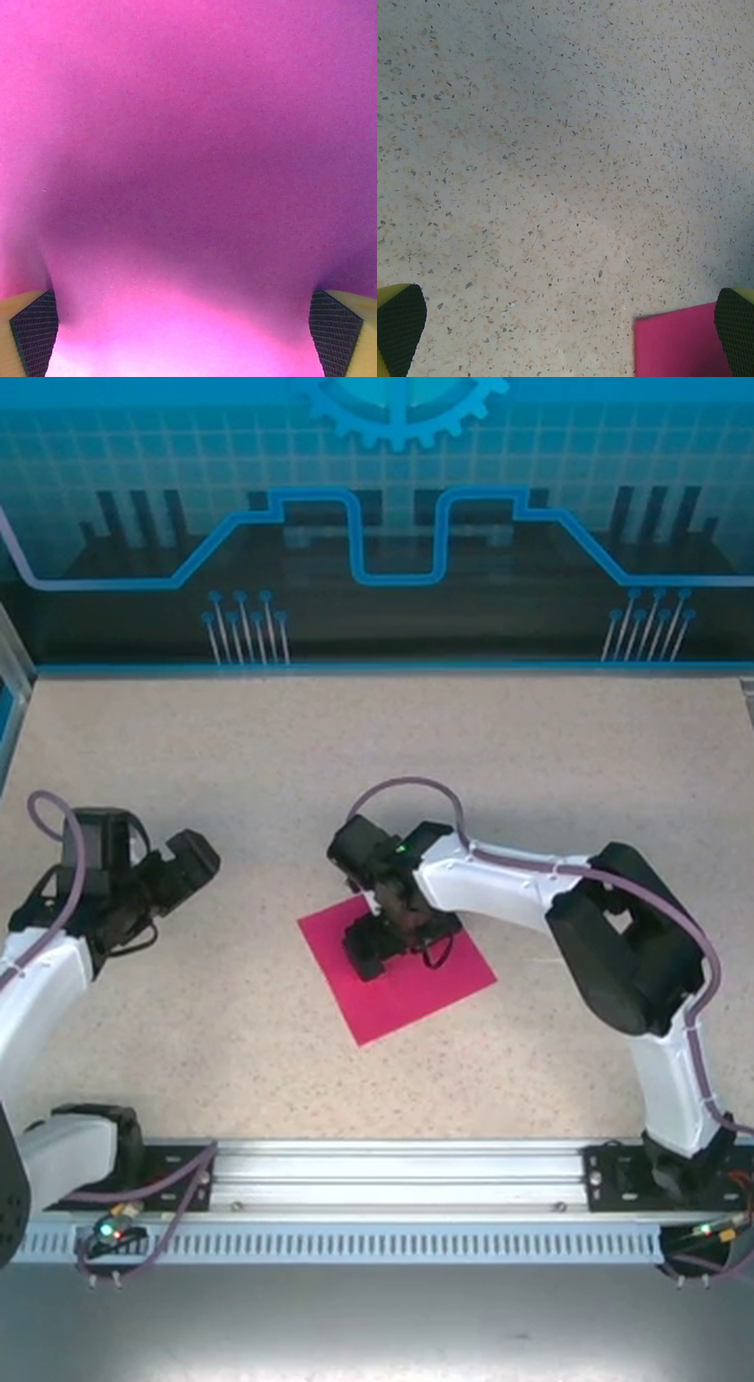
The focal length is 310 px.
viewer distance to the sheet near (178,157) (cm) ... 7.8
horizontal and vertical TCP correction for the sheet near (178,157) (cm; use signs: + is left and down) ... 0.2, -4.5
